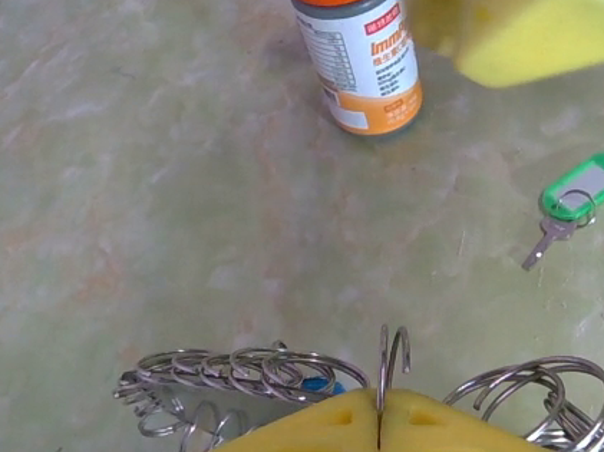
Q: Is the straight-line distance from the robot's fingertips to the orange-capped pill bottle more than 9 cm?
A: yes
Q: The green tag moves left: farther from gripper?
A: no
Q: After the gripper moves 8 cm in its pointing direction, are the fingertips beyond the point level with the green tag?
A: no
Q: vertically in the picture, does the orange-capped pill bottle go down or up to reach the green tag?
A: down
